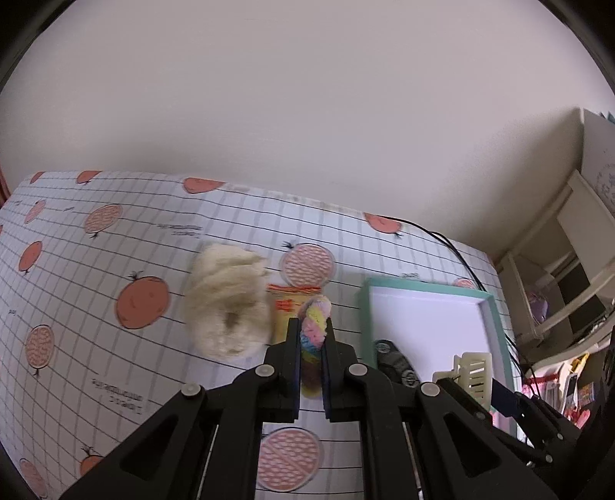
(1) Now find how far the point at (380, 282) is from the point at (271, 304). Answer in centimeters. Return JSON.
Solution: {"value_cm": 12.2}
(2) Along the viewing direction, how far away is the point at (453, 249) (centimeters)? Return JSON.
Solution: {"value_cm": 35.4}
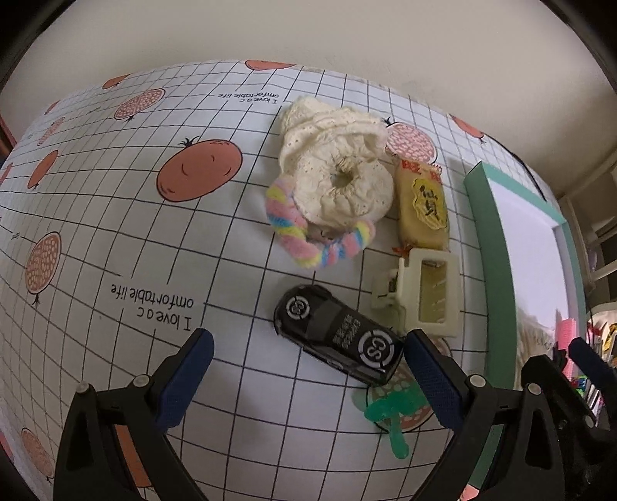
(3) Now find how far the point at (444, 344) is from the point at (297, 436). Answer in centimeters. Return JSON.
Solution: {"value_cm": 11.0}
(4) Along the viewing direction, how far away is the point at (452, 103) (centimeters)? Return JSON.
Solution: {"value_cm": 25.8}
